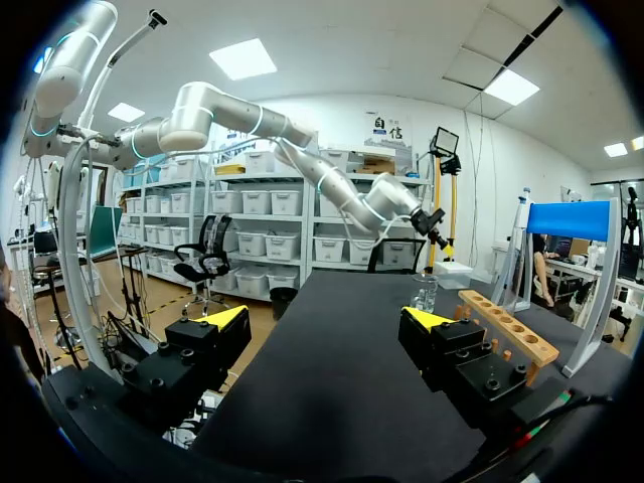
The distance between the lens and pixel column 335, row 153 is 189.1 cm.
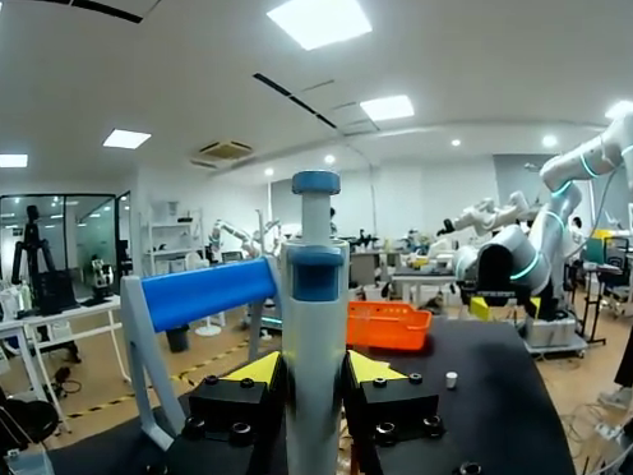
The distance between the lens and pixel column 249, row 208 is 635.1 cm.
